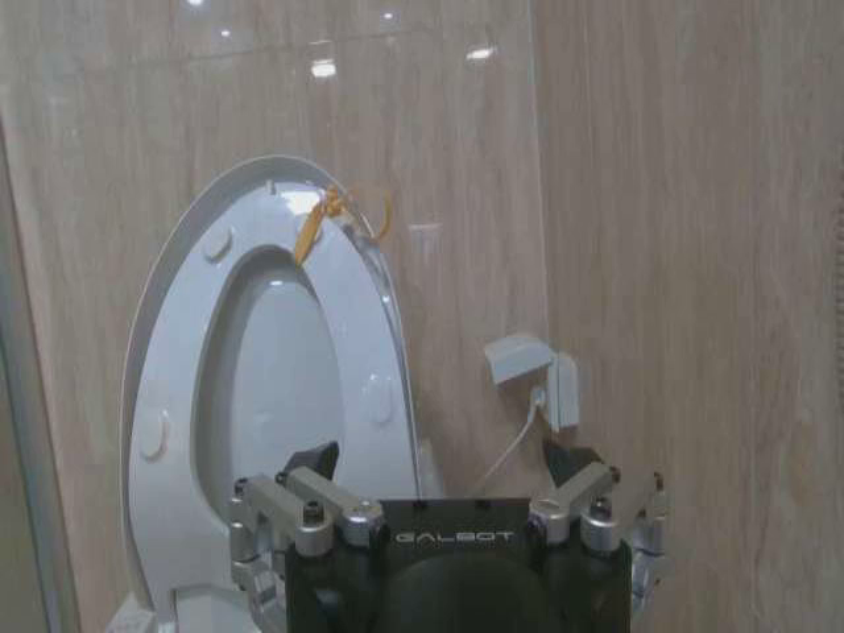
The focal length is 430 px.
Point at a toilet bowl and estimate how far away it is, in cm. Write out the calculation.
Location: (261, 359)
Edge pixels: (123, 405), (407, 380)
Apparent size = √((407 − 123)² + (405 − 380)²) = 285 px
Actual size ≈ 36.4 cm
Depth = focal length × actual size / apparent size = 430 × 36.4 / 285 = 54.9 cm
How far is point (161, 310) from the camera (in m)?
0.57
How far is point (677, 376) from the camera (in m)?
0.46
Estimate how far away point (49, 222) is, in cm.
86.1
